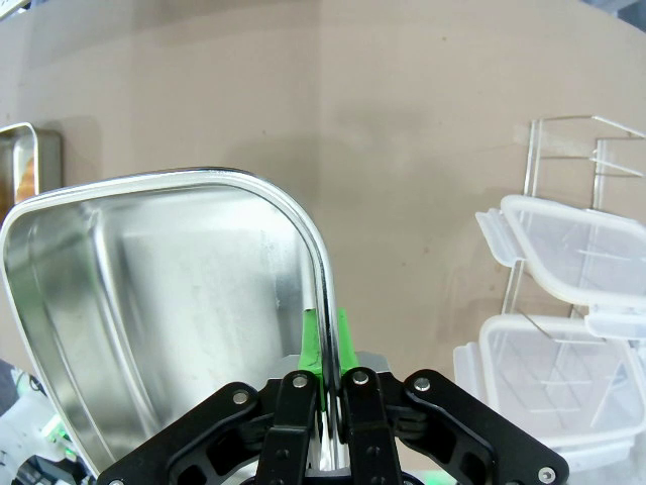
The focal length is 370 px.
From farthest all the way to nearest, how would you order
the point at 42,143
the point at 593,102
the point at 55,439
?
the point at 55,439
the point at 42,143
the point at 593,102

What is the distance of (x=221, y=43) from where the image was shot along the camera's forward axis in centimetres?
31.8

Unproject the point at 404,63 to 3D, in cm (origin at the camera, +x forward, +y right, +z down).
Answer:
(30.9, 7.6, -17.5)

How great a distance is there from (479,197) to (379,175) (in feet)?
0.33

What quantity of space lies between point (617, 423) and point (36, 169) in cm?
65.3

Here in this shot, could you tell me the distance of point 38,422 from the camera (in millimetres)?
567

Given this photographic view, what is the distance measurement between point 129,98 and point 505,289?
45.2 centimetres

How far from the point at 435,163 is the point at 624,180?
0.23 meters

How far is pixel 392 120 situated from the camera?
32.3 cm

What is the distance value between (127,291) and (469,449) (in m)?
0.21

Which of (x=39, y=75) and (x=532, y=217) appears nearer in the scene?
(x=532, y=217)

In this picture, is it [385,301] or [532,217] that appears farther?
[385,301]

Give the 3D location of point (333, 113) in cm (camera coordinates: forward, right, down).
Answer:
(32.7, 1.0, -12.7)

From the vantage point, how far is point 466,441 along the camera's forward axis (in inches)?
3.25

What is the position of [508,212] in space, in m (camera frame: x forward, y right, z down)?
(0.273, 0.151, -0.030)

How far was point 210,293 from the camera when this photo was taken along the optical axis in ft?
0.69

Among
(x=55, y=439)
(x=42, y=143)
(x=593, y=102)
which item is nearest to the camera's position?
(x=593, y=102)

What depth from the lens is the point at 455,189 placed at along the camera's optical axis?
333mm

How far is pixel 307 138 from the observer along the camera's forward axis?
335mm

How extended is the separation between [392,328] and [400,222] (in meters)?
0.11

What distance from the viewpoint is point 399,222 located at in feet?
1.13

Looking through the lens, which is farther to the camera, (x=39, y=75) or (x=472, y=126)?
(x=39, y=75)

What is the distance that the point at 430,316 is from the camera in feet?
1.20
